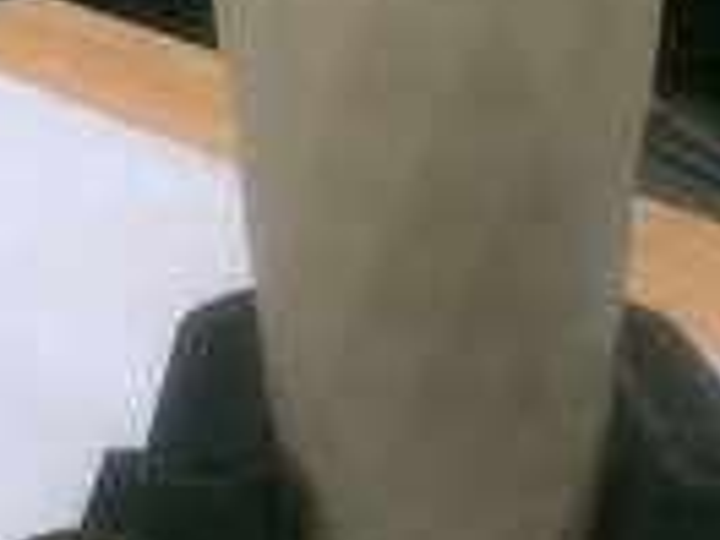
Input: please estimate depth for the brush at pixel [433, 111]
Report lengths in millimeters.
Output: Approx. 62 millimeters
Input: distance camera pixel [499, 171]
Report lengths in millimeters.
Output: Approx. 65 millimeters
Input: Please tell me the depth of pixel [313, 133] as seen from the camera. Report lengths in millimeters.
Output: Approx. 66 millimeters
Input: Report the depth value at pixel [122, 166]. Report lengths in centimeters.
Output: Approx. 41.1 centimeters
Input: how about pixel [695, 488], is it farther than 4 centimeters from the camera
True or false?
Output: True
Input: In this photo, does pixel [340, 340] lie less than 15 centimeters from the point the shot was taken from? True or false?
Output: True
